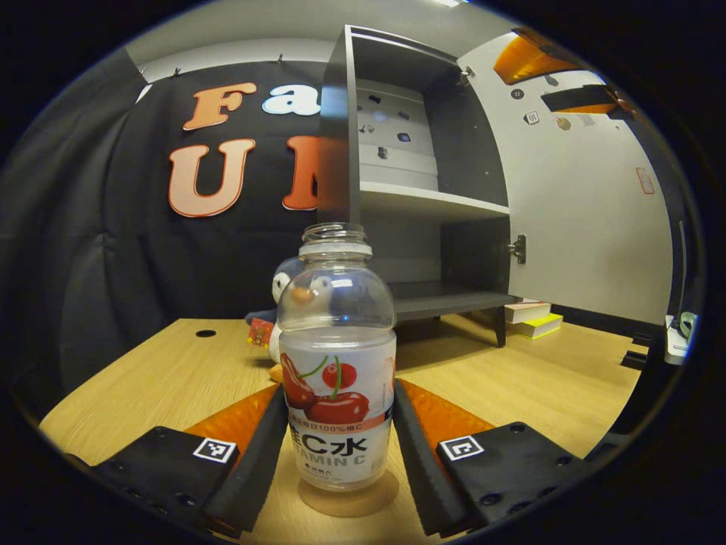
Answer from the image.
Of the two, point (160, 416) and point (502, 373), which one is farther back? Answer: point (502, 373)
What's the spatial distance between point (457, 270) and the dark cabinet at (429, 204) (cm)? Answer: about 29 centimeters
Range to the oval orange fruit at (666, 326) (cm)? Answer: I don't see any oval orange fruit in this image.
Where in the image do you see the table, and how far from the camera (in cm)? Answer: (173, 378), 30 centimeters
